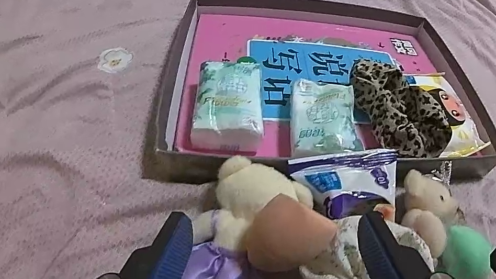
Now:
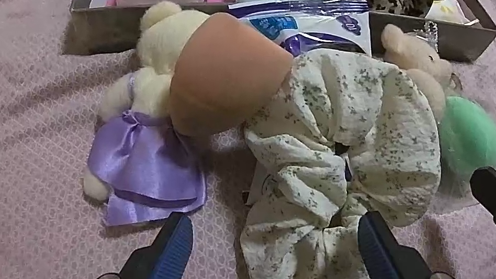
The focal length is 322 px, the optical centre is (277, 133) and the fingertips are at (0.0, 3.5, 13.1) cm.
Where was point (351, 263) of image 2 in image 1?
out of view
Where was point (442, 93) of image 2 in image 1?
[444, 234]
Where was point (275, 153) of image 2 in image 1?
out of view
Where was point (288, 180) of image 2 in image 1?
out of view
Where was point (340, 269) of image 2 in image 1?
out of view
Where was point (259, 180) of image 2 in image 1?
out of view
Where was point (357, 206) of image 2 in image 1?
out of view
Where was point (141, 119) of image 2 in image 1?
[223, 253]
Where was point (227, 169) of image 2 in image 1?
out of view
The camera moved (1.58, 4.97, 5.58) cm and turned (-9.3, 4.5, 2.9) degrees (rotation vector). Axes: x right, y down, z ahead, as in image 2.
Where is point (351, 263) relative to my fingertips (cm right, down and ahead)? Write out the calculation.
Match in image 1: out of view, so can't triangulate
Depth by eye ~ 12.2 cm
Right of the camera ~ 3.0 cm
Down from the camera ~ 5.4 cm
From the fingertips = (right, down, depth) - fingertips = (3.0, 5.4, 12.2) - (0.0, 3.5, 13.1) = (3.0, 1.9, -0.9) cm
Between the fingers? maybe
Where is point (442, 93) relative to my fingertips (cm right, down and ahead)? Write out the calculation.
Match in image 1: (444, 234)
Lens distortion: too large to triangulate
Depth by eye ~ 14.8 cm
Right of the camera ~ 8.4 cm
Down from the camera ~ -2.0 cm
From the fingertips = (right, down, depth) - fingertips = (8.4, -2.0, 14.8) - (0.0, 3.5, 13.1) = (8.4, -5.5, 1.7) cm
Between the fingers? no
